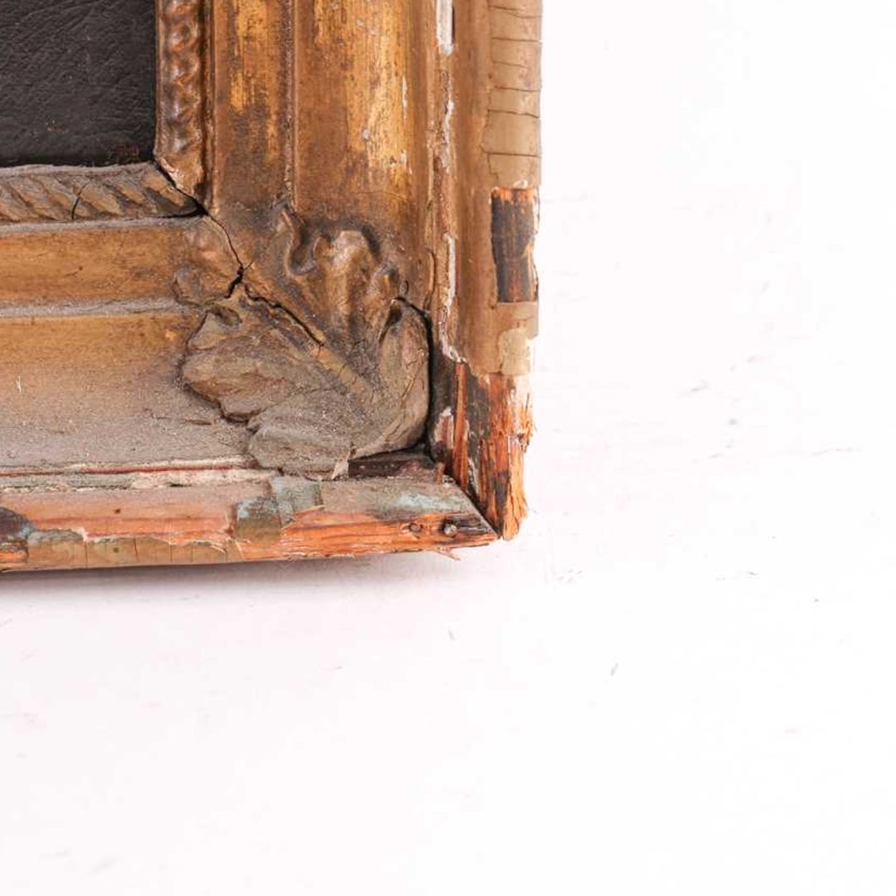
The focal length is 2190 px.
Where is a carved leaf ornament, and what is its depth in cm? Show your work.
Position in the image: (316, 354)
Endpoints: (284, 212), (345, 470)
Size in pixels = √((345 − 284)² + (470 − 212)²) = 265 px
Actual size ≈ 6.0 cm
Distance from the camera = focal length × actual size / size in pixels = 2190 × 6.0 / 265 = 49.6 cm
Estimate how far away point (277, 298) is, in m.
0.497
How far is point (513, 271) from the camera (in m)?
0.475
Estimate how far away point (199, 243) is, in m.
0.495
